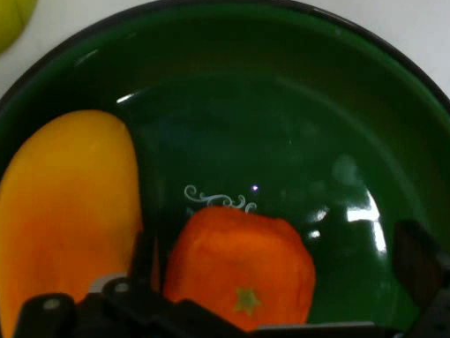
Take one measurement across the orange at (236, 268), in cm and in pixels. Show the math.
Real size ≈ 5.2 cm
Endpoints: (171, 253), (314, 287)
Size in pixels = sqrt((314 - 171)^2 + (287 - 253)^2) = 147 px
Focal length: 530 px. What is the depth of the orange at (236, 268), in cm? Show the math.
Depth = focal length * real size / size in pixels = 530 * 5.2 / 147 = 18.7 cm
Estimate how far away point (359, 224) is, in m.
0.23
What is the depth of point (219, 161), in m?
0.23
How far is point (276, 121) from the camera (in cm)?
23.1
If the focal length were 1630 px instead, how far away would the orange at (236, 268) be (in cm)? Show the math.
Depth = focal length * real size / size in pixels = 1630 * 5.2 / 147 = 57.7 cm
